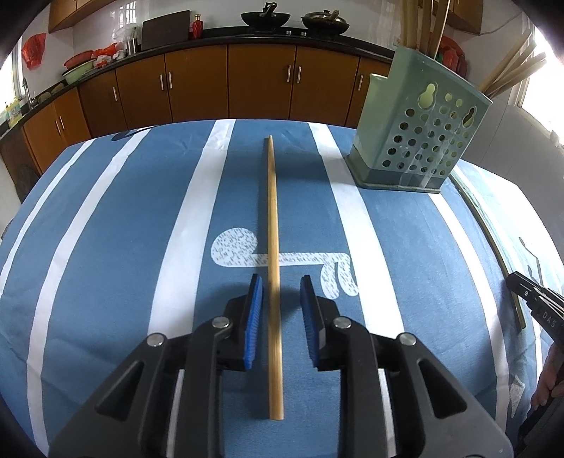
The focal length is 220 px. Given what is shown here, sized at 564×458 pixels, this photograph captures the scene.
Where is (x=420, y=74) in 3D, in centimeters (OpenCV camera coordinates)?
(10.6, -11.9, 10.7)

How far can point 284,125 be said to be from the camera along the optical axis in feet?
0.92

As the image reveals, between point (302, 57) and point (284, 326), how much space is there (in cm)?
132.7

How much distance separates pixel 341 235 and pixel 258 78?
125.1 cm

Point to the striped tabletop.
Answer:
(105,246)

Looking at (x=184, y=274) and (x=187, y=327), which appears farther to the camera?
(x=184, y=274)

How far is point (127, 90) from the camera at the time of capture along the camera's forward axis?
0.91 meters

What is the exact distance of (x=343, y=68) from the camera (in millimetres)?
986

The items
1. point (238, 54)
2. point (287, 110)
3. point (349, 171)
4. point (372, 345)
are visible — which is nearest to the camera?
point (372, 345)

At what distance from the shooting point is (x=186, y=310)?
0.382ft

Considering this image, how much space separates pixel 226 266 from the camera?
139mm

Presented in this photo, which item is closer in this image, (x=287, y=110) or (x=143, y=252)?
(x=143, y=252)

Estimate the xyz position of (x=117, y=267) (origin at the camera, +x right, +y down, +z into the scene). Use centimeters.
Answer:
(-12.2, 2.8, 12.5)

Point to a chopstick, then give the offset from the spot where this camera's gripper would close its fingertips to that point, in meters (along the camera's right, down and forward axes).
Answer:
(273, 268), offset (-0.005, -0.010, 0.005)

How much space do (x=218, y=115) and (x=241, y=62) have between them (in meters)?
0.38

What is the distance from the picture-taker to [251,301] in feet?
0.30

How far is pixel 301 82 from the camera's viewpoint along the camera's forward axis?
3.498ft

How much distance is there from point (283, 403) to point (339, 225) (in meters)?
0.14

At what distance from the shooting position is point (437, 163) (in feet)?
0.61
